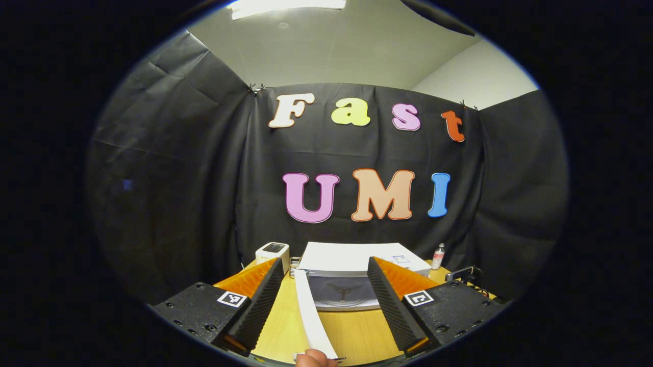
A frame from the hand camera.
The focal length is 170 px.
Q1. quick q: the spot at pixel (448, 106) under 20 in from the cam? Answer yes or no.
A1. No.

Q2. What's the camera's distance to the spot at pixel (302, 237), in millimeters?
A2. In this image, the depth of the spot at pixel (302, 237) is roughly 863 mm.

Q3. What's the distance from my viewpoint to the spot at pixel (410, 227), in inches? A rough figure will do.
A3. The range from the camera to the spot at pixel (410, 227) is 32 in.

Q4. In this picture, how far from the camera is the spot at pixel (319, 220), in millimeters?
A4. Measured from the camera, the spot at pixel (319, 220) is 863 mm away.

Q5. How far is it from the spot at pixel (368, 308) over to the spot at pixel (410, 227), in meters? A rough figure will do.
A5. The direct distance between the spot at pixel (368, 308) and the spot at pixel (410, 227) works out to 0.58 m.

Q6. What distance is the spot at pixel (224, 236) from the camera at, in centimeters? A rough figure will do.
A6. From the viewpoint of this photo, the spot at pixel (224, 236) is 76 cm away.

